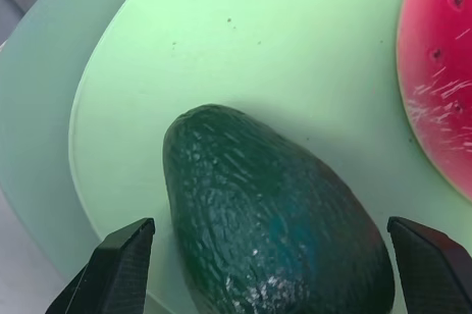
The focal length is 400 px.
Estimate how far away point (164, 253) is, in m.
0.15
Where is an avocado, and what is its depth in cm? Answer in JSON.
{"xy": [289, 273], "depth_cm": 9.8}
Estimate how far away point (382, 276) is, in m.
0.11
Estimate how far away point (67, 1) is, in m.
0.15
